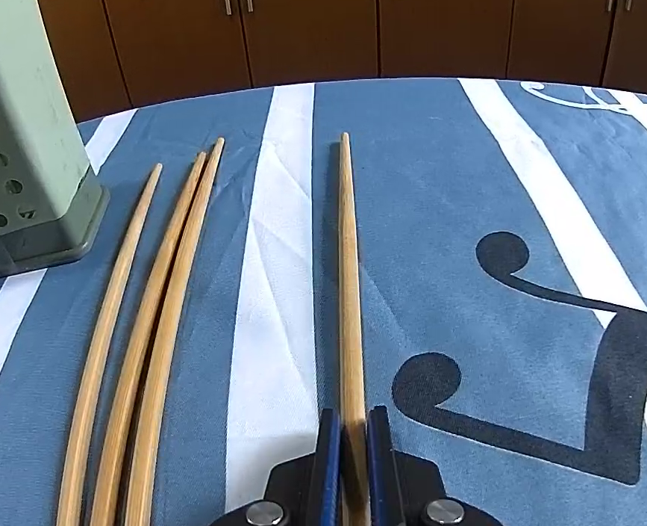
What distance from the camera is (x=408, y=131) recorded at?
25.6 cm

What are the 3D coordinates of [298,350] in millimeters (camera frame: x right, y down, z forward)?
(-9, 29, 152)

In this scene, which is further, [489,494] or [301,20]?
[301,20]

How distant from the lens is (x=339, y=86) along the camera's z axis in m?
0.308

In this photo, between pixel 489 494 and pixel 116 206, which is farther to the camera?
pixel 116 206

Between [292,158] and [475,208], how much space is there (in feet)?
0.324

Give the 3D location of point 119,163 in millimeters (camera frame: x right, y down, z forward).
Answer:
(-126, -63, 261)

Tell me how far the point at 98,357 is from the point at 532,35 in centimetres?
150.4

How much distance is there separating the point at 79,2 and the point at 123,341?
1.326 meters

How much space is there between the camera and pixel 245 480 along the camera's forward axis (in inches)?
4.72

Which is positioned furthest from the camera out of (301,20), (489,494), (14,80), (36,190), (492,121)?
(301,20)

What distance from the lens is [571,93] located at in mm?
303

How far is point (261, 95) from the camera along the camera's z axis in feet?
1.011

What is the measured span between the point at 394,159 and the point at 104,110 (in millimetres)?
1348

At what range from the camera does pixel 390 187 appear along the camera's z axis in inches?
8.52

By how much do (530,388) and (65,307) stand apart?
7.30 inches

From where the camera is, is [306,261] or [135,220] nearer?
[306,261]

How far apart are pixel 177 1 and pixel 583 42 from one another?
1259 millimetres

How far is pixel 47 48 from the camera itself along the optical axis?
16.6 cm

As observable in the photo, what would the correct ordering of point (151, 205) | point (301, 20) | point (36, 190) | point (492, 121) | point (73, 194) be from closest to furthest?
point (36, 190), point (73, 194), point (151, 205), point (492, 121), point (301, 20)

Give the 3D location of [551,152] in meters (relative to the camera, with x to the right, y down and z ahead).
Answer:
(0.129, -0.066, 0.236)

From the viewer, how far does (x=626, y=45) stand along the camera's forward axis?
3.996 ft

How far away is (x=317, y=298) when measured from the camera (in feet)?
0.553
